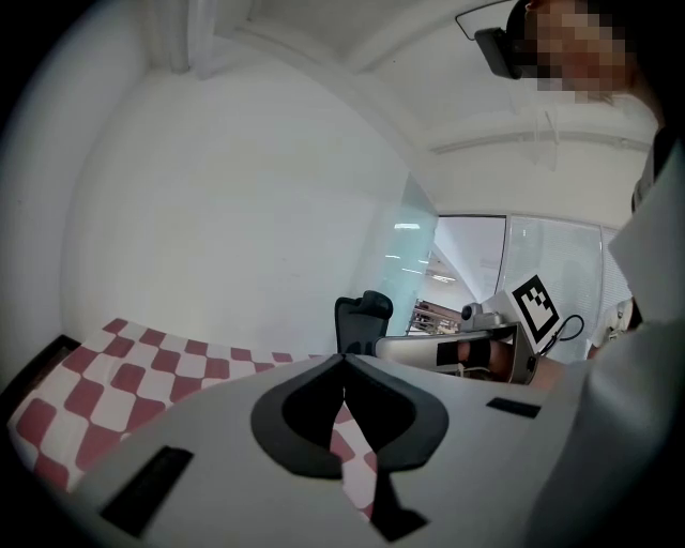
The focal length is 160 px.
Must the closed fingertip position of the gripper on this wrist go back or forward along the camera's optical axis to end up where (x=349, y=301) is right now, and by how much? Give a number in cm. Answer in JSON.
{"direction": "forward", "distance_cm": 90.5}

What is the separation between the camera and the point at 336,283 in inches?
51.66

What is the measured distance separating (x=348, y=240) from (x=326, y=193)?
405 millimetres

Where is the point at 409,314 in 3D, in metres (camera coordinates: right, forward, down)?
(0.848, 1.958, 0.507)

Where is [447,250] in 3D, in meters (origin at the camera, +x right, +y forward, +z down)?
(1.961, 2.708, -0.449)

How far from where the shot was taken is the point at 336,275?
1.300m

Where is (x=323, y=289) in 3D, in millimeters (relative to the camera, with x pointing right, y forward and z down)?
(-154, 1253, 116)

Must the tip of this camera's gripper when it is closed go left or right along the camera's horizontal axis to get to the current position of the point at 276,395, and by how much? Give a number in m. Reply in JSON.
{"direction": "left", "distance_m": 0.036}

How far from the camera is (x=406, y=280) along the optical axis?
1793 millimetres

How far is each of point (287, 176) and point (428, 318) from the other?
4197 millimetres

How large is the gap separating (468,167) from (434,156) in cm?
65.6

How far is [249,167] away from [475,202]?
2411mm

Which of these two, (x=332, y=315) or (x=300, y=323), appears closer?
(x=300, y=323)

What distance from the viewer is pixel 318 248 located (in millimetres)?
1167

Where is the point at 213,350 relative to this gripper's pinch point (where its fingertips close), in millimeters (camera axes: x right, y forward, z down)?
(-398, 272, 175)

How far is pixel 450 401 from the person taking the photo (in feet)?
0.141

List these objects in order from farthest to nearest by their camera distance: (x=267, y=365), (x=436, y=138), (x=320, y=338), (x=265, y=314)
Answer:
(x=436, y=138), (x=320, y=338), (x=265, y=314), (x=267, y=365)

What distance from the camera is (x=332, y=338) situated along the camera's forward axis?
1378 millimetres

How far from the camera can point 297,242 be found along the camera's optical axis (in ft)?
3.496

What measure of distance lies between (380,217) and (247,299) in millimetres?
1281

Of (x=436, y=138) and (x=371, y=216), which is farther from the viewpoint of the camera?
(x=436, y=138)

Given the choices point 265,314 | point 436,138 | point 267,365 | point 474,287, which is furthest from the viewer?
point 474,287

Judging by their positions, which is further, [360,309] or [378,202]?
[378,202]

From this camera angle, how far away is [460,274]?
322.3 centimetres

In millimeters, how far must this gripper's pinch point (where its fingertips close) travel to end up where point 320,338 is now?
1308

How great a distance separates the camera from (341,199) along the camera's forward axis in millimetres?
1194

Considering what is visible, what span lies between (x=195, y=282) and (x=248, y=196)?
1.943 ft
